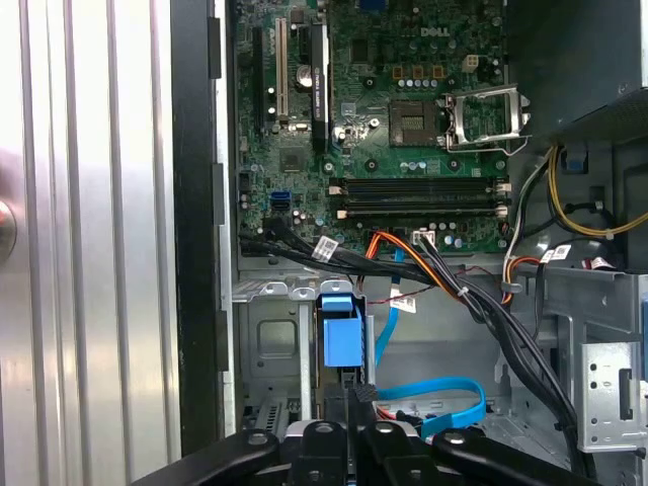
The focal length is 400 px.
**what is distance of the surface at (432,269) to the camera
[A] 0.67 m
[B] 0.14 m
[C] 0.31 m**
[C] 0.31 m

**What distance is the surface at (193,143) from the camera at?
[A] 0.09 m
[B] 0.20 m**
[B] 0.20 m

**In this picture, how far from the camera is the surface at (295,465)?
[A] 0.09 m
[B] 0.02 m
[C] 0.04 m
[D] 0.01 m**
[A] 0.09 m

**From where this photo was taken, how far away is the surface at (469,334)?
[A] 1.10 m
[B] 0.38 m
[C] 0.65 m**
[B] 0.38 m

**The surface at (471,464) is how far from the camera?
[A] 0.06 m
[B] 0.10 m**
[B] 0.10 m

**Let me know the depth of the surface at (80,146).
[A] 0.64 m
[B] 0.37 m**
[B] 0.37 m

**Could you work out the distance between the surface at (471,464) and the surface at (295,465)?
[A] 0.01 m
[B] 0.05 m
[C] 0.02 m
[D] 0.03 m**
[B] 0.05 m

